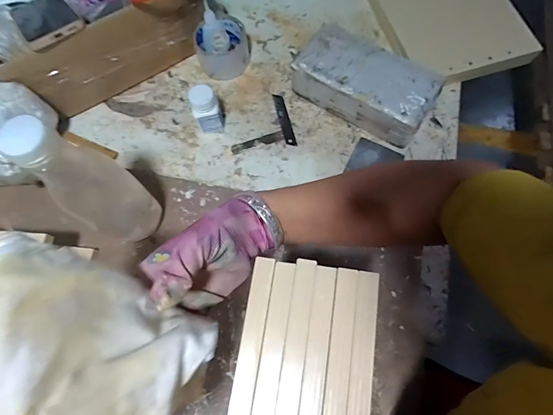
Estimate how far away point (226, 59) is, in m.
0.530
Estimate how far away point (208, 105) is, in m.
0.490
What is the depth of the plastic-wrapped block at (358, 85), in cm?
52.0
